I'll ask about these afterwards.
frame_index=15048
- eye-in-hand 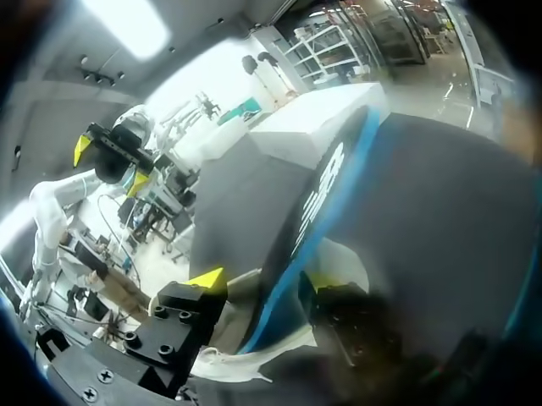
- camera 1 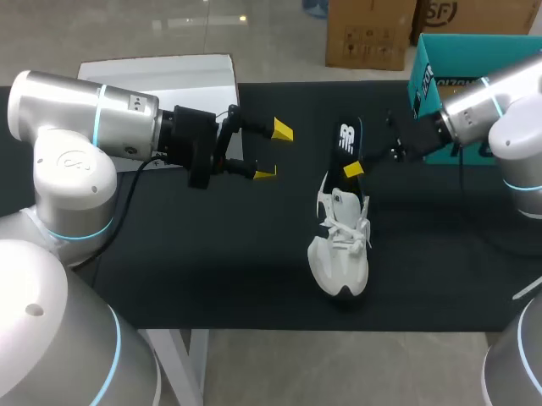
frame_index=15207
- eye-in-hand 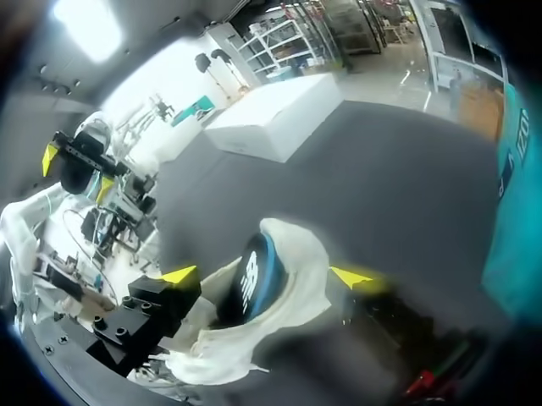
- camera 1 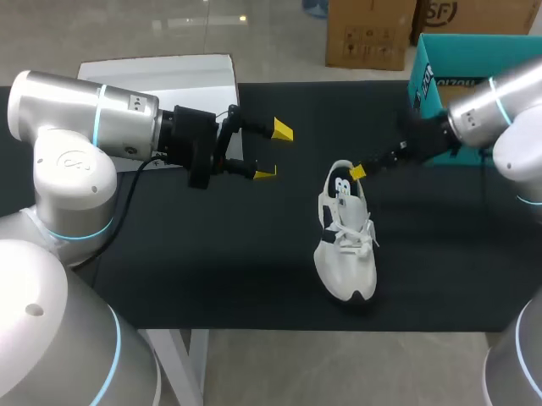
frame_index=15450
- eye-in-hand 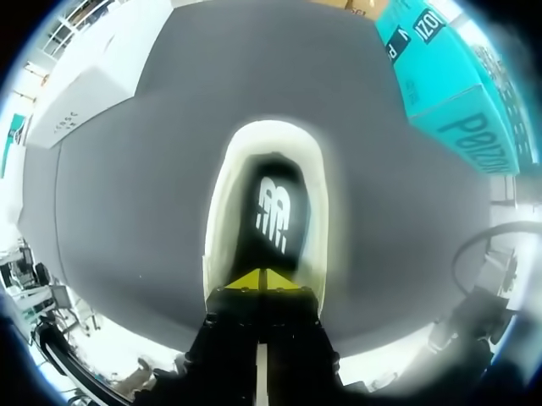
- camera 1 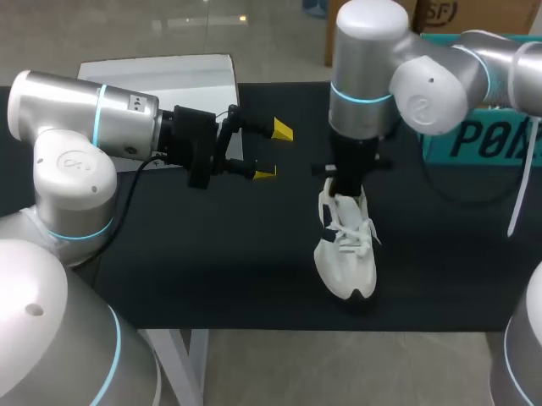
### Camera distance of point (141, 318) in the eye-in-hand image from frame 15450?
approximately 192 millimetres

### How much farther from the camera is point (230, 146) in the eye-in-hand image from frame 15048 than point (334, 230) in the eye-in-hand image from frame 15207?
902 millimetres

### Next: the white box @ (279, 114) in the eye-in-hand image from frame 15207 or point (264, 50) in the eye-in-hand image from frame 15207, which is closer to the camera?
the white box @ (279, 114) in the eye-in-hand image from frame 15207

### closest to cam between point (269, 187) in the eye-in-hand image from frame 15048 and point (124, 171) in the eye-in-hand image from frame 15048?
point (124, 171) in the eye-in-hand image from frame 15048

